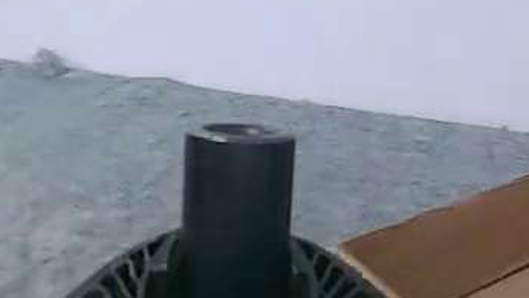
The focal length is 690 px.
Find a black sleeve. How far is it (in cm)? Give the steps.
Location: (237, 220)
Opposite edges: (179, 236), (289, 239)
Size in the image = √((289 - 179)² + (239 - 236)²) = 110 px
Physical size ≈ 1.9 cm
Depth = focal length × physical size / size in the image = 690 × 1.9 / 110 = 11.9 cm
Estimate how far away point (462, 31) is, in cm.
51.2
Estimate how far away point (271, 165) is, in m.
0.12
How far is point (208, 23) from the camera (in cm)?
60.7
